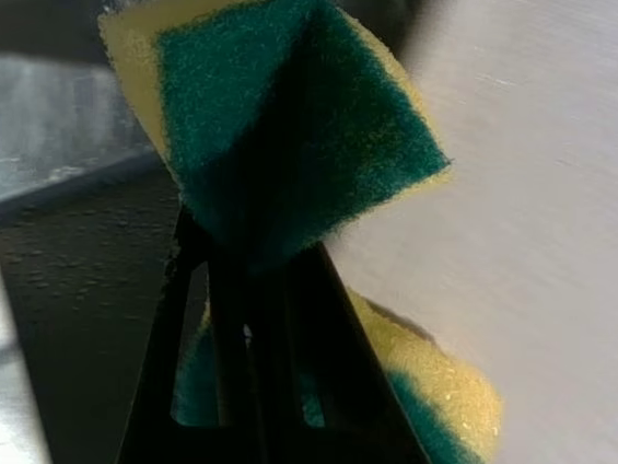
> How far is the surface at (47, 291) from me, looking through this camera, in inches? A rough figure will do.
13
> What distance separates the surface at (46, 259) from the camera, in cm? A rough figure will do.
34
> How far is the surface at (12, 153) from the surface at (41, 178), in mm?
23
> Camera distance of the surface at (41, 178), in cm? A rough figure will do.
38
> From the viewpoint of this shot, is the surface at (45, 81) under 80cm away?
yes
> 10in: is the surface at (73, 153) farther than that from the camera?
yes
